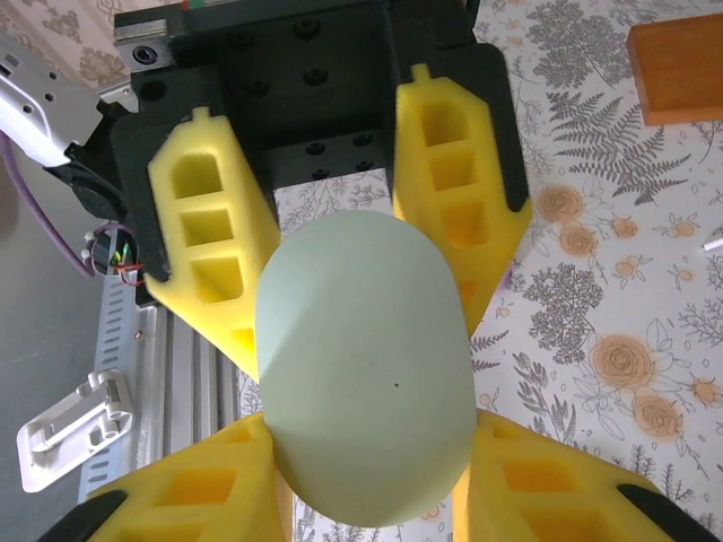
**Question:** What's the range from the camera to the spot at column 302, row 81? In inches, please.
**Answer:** 4.7 in

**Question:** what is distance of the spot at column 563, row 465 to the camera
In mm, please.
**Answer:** 68 mm

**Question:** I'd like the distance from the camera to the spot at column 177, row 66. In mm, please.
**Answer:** 111 mm

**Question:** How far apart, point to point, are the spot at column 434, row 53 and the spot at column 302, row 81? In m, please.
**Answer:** 0.038 m

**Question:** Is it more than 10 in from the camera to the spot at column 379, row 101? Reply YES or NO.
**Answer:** NO

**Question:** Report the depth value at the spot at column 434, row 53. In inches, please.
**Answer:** 4.0 in

